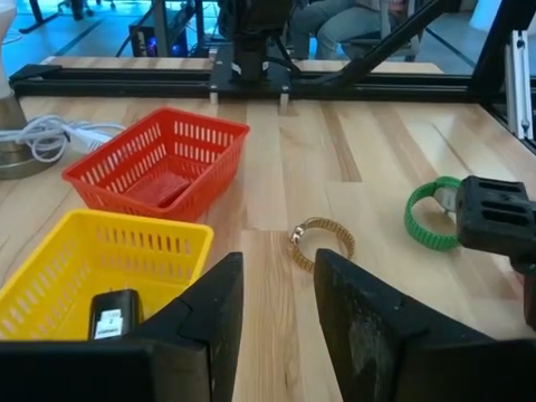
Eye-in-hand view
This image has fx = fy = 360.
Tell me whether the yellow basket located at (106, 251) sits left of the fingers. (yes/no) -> Yes.
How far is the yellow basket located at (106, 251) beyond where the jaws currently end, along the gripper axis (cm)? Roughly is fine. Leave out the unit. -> 16
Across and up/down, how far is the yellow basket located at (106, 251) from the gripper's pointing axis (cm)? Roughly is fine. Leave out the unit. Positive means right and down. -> [-12, 8]
